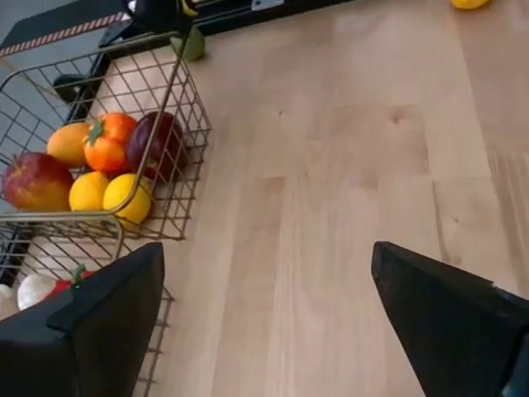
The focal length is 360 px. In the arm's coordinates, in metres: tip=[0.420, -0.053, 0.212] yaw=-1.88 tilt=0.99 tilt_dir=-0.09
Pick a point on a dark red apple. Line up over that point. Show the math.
Dark red apple: at (39, 180)
Where the gripper would land: (338, 374)
Offset right in the image ~ -0.307 m
Offset up in the image ~ 0.217 m
Image right, in the arm's axes = (cos(yaw), sin(yaw)) = (cos(-1.88), sin(-1.88)) = (-0.304, -0.953)
Image up, in the arm's axes = (-sin(yaw), cos(yaw)) = (0.953, -0.304)
Move = offset right * image right + offset up * image up = -0.307 * (-0.304, -0.953) + 0.217 * (0.953, -0.304) = (0.300, 0.227) m
Goal = tip + move = (0.420, -0.053) + (0.300, 0.227) = (0.720, 0.174) m
Length of the move = sqrt(0.300**2 + 0.227**2) = 0.376 m
Lined up before moving (within 0.02 m)? 0.376 >= 0.02, so no
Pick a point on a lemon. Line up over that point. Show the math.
Lemon: at (90, 185)
Where the gripper would land: (338, 374)
Offset right in the image ~ -0.249 m
Offset up in the image ~ 0.211 m
Image right, in the arm's axes = (cos(yaw), sin(yaw)) = (cos(-1.88), sin(-1.88)) = (-0.304, -0.953)
Image up, in the arm's axes = (-sin(yaw), cos(yaw)) = (0.953, -0.304)
Move = offset right * image right + offset up * image up = -0.249 * (-0.304, -0.953) + 0.211 * (0.953, -0.304) = (0.277, 0.173) m
Goal = tip + move = (0.420, -0.053) + (0.277, 0.173) = (0.697, 0.120) m
Length of the move = sqrt(0.277**2 + 0.173**2) = 0.327 m
Lined up before moving (within 0.02 m)? 0.327 >= 0.02, so no
